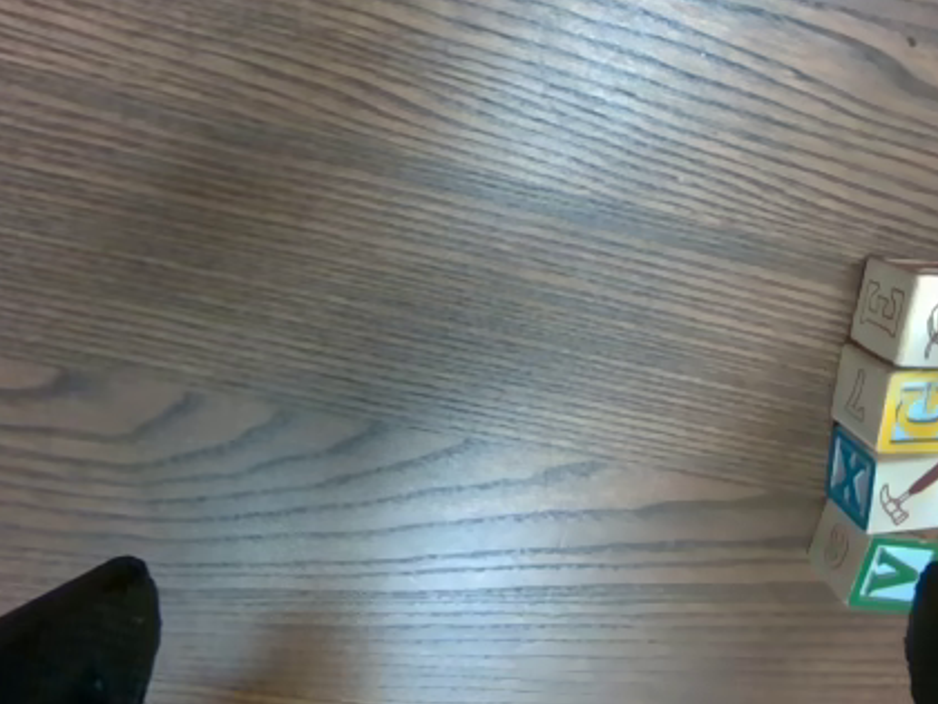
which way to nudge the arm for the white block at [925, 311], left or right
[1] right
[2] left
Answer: 1
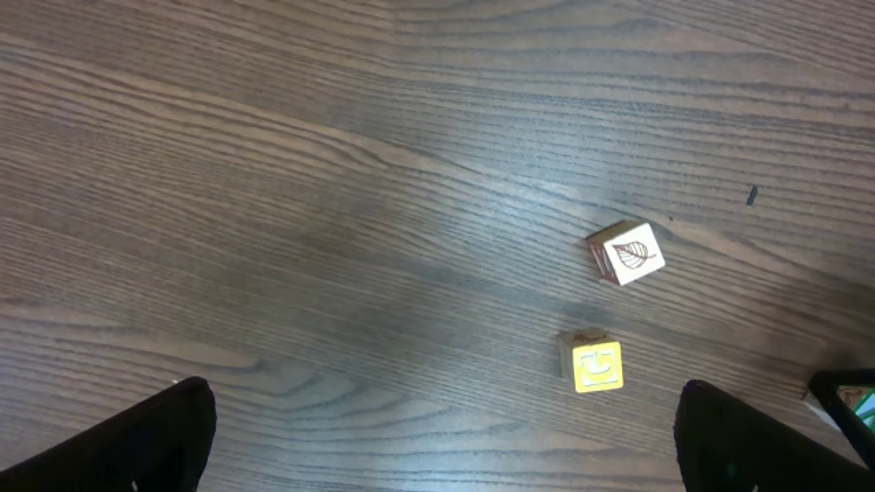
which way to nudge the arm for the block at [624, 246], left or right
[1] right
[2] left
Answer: 1
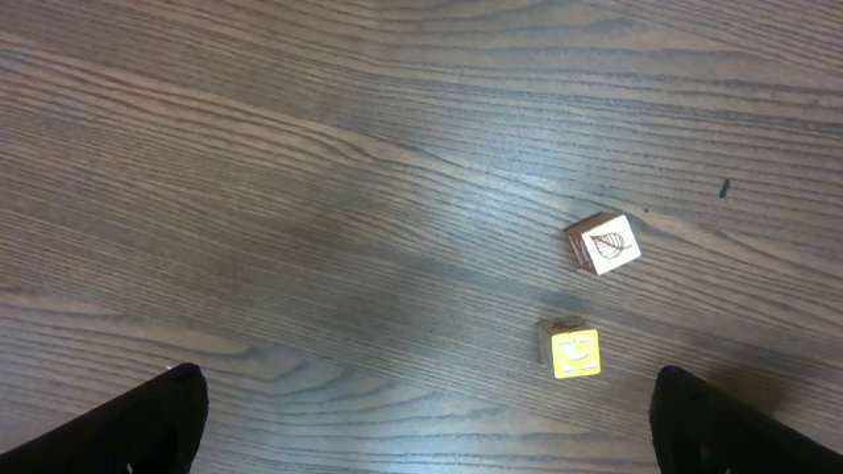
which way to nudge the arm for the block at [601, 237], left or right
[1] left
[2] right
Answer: 2
